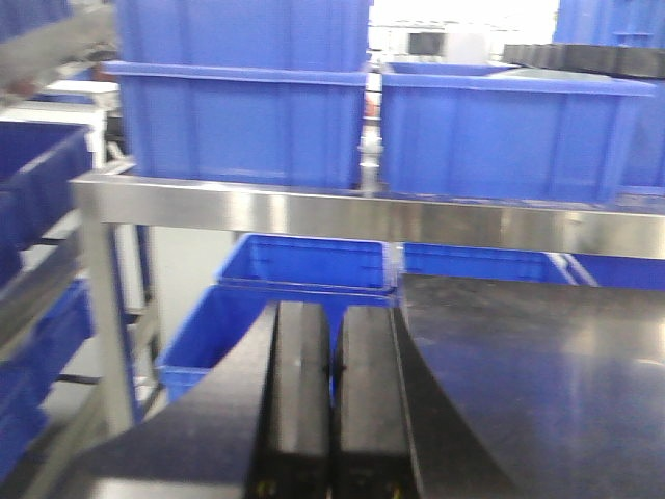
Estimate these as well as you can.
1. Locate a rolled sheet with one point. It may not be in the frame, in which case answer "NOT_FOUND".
NOT_FOUND
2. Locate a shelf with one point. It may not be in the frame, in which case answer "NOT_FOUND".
x=249, y=210
